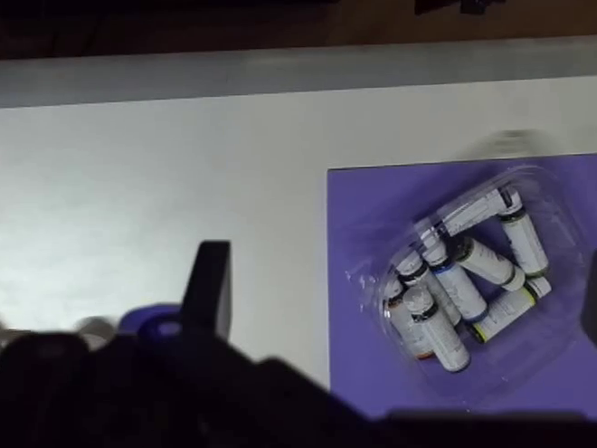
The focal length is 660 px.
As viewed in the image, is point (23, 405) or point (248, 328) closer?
point (23, 405)

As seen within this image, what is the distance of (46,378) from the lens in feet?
0.33

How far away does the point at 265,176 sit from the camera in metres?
0.53

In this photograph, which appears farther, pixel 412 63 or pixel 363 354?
pixel 363 354

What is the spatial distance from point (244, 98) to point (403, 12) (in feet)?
3.02

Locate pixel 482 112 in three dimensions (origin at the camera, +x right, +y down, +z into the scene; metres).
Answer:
(0.150, -0.091, 0.540)

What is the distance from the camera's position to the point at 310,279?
0.55m

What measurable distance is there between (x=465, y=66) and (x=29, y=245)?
0.37 meters

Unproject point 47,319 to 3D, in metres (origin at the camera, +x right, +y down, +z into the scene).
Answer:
(-0.195, 0.073, 0.516)

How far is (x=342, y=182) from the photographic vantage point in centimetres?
53.4

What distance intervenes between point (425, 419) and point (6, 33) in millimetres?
1234

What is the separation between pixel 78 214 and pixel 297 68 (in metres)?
0.20

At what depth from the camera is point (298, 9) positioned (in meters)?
1.28

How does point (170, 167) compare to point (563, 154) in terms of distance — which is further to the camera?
point (563, 154)

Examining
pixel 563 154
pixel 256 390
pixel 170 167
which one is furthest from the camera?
pixel 563 154

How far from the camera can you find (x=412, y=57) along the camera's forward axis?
0.53 m

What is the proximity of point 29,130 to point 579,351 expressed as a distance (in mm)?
481

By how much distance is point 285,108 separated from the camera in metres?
0.52

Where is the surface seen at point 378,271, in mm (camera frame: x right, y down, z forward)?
(66, 39, 552)

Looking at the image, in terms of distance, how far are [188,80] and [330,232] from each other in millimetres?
165

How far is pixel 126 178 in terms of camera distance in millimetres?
504

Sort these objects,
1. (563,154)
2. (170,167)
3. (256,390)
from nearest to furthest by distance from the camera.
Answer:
(256,390) < (170,167) < (563,154)

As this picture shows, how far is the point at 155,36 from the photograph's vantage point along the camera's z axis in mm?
1232
